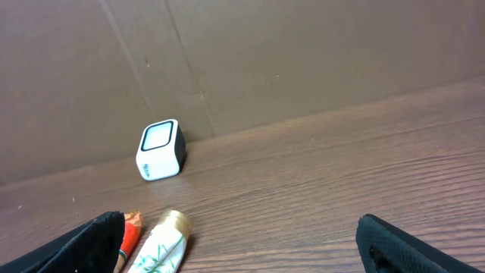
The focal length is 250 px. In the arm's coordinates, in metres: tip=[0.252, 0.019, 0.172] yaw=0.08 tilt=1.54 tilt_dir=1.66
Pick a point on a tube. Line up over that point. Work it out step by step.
Tube: at (161, 255)
Going straight down, the gripper lands: below the picture
Gap right in the picture ≈ -0.139 m
Gap up in the picture ≈ 0.122 m
Picture right, in the arm's axes = (cos(yaw), sin(yaw)) = (cos(0.08), sin(0.08)) = (0.997, 0.080)
Picture up, in the arm's axes = (-sin(yaw), cos(yaw)) = (-0.080, 0.997)
Move = gap right × picture right + gap up × picture up = -0.139 × (0.997, 0.080) + 0.122 × (-0.080, 0.997) = (-0.148, 0.111) m
Target = tip + move = (0.252, 0.019) + (-0.148, 0.111) = (0.104, 0.130) m
Length of the move = √((-0.148)² + 0.111²) = 0.185 m
Lined up already (within 0.02 m)? 0.185 ≥ 0.02, so no
